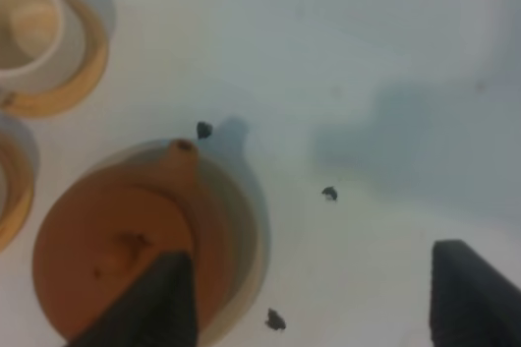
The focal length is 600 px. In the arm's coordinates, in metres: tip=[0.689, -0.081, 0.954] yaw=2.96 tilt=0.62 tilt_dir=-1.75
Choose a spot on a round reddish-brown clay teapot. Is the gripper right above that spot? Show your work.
Round reddish-brown clay teapot: at (129, 213)
Going straight down, the gripper lands at: (279, 260)
Offset right in the picture ≈ -0.063 m
Offset up in the picture ≈ 0.020 m
Picture right, in the arm's axes = (cos(yaw), sin(yaw)) = (cos(2.96), sin(2.96)) = (-0.984, 0.181)
Picture up, in the arm's axes = (-sin(yaw), cos(yaw)) = (-0.181, -0.984)
Move = offset right × picture right + offset up × picture up = -0.063 × (-0.984, 0.181) + 0.020 × (-0.181, -0.984) = (0.058, -0.031) m
New position = tip + move = (0.689, -0.081) + (0.058, -0.031) = (0.747, -0.112) m
Length of the move = √(0.058² + (-0.031)²) = 0.066 m
Lined up (within 0.02 m)? 0.066 ≥ 0.02, so no
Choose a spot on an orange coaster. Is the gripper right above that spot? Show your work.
Orange coaster: at (15, 162)
Going straight down, the gripper lands at: (279, 260)
Offset right in the picture ≈ -0.138 m
Offset up in the picture ≈ 0.051 m
Picture right, in the arm's axes = (cos(yaw), sin(yaw)) = (cos(2.96), sin(2.96)) = (-0.984, 0.181)
Picture up, in the arm's axes = (-sin(yaw), cos(yaw)) = (-0.181, -0.984)
Move = offset right × picture right + offset up × picture up = -0.138 × (-0.984, 0.181) + 0.051 × (-0.181, -0.984) = (0.127, -0.075) m
New position = tip + move = (0.689, -0.081) + (0.127, -0.075) = (0.816, -0.156) m
Length of the move = √(0.127² + (-0.075)²) = 0.147 m
Lined up (within 0.02 m)? 0.147 ≥ 0.02, so no
